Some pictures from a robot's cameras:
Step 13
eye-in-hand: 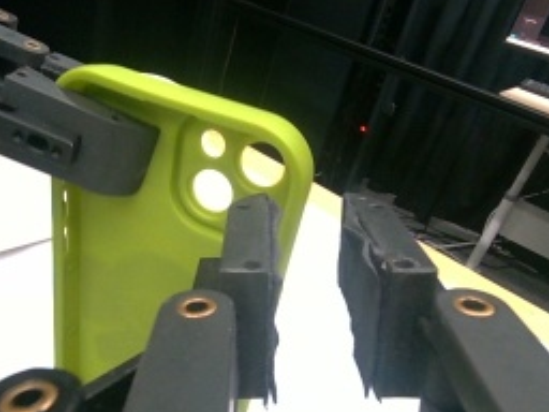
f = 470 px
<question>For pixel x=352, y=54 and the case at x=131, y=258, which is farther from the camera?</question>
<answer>pixel x=352, y=54</answer>
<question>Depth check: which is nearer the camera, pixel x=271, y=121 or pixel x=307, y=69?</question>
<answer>pixel x=271, y=121</answer>
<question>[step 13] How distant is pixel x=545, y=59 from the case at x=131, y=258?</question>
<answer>167.1 cm</answer>
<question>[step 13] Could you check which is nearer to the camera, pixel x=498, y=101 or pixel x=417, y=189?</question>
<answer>pixel x=498, y=101</answer>
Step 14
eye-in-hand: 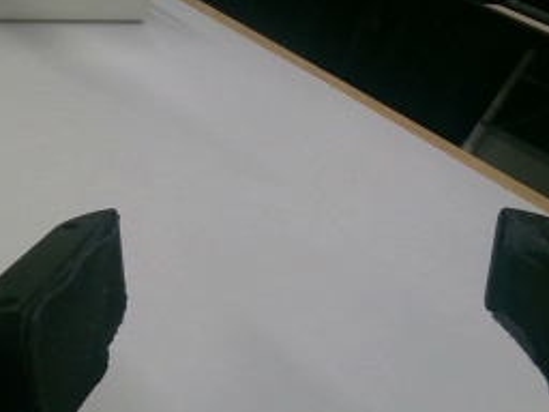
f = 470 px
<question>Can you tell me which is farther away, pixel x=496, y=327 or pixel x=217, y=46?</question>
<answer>pixel x=217, y=46</answer>
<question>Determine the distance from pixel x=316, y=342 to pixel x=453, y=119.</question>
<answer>164.4 cm</answer>
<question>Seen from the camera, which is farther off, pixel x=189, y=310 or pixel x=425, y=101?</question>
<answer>pixel x=425, y=101</answer>
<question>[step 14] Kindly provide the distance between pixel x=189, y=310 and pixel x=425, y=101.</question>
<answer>165.4 cm</answer>
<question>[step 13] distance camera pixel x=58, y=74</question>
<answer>13.8 cm</answer>
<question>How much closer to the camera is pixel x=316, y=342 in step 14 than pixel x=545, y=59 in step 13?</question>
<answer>126.9 cm</answer>
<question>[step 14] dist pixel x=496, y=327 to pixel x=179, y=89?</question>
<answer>27.7 cm</answer>
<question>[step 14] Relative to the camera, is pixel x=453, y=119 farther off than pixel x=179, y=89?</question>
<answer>yes</answer>
